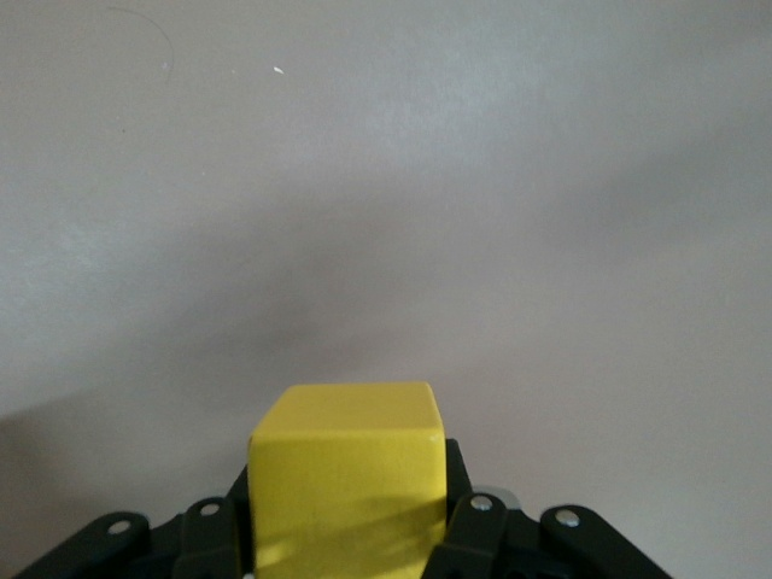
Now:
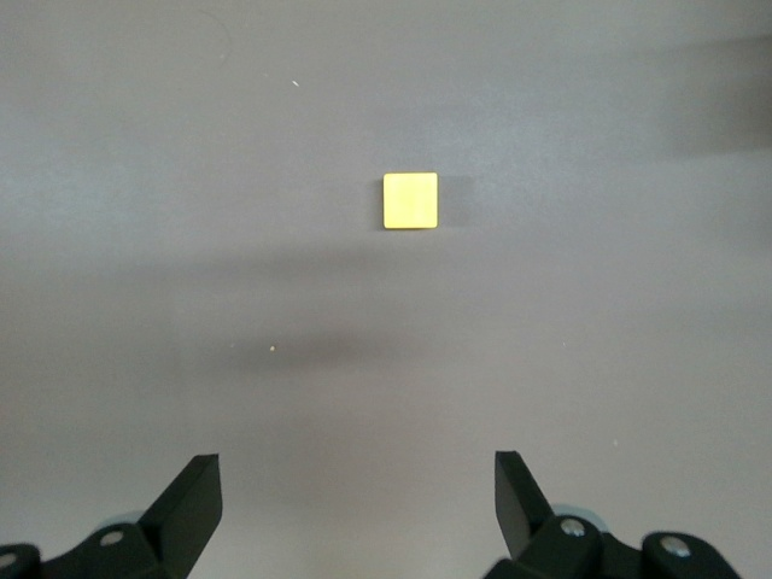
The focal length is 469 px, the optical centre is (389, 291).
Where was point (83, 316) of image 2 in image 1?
[110, 463]
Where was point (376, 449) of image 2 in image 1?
[523, 497]
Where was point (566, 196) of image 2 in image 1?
[689, 103]
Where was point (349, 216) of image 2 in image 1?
[404, 229]
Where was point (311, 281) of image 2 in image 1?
[381, 328]
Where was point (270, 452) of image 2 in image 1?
hidden
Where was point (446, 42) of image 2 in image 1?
out of view
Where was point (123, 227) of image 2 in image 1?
[116, 340]
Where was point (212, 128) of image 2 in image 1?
[183, 173]
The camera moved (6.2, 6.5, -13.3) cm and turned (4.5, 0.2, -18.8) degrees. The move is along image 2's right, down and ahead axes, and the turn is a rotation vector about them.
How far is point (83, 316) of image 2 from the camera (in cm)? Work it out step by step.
Same point in image 1: (110, 463)
Lens distortion: small
Corrected for the turn = (110, 463) rotated by (-4.5, -0.2, 18.8) degrees = (53, 402)
Disparity in y = 402 − 316 = 86 px
Pixels from centre = 402 − 291 = 111 px
Depth = (focal length × move down − pixels from centre × move ahead) / disparity = (469 × 6.5 − 111 × (-13.3)) / 86 = (3048.5 − (-1476.3)) / 86 = 4524.8 / 86 = 52.6 cm
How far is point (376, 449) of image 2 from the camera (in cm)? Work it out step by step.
Same point in image 1: (523, 497)
Lens distortion: small
Corrected for the turn = (523, 497) rotated by (-4.5, -0.2, 18.8) degrees = (444, 576)
Disparity in y = 576 − 449 = 127 px
Pixels from centre = 576 − 291 = 285 px
Depth = (focal length × move down − pixels from centre × move ahead) / disparity = (469 × 6.5 − 285 × (-13.3)) / 127 = (3048.5 − (-3790.5)) / 127 = 6839 / 127 = 53.9 cm
